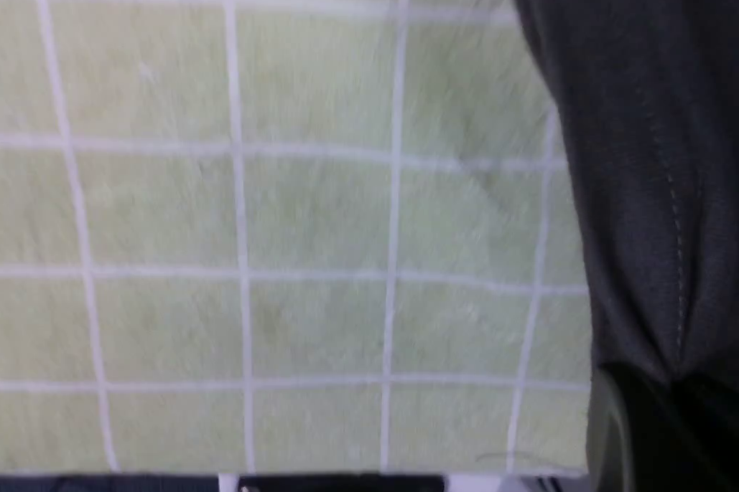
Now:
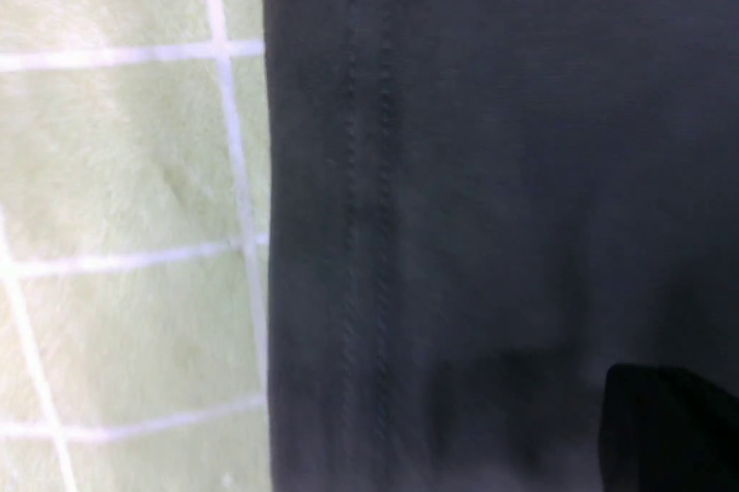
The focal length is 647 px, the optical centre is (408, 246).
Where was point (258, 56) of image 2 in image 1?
out of view
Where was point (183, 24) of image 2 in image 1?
out of view
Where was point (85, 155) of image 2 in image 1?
out of view
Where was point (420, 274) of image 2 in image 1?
out of view
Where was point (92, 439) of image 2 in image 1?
out of view
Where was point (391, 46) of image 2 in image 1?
out of view
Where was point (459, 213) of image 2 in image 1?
out of view
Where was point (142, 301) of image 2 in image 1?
out of view
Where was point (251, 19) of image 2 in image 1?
out of view
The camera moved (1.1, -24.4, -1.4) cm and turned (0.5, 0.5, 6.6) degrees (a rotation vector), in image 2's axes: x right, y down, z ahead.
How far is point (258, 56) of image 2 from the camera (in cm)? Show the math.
Match in image 1: out of view, so can't triangulate
Estimated depth ≈ 12.6 cm
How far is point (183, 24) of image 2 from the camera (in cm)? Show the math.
Match in image 1: out of view, so can't triangulate
Estimated depth ≈ 12.2 cm
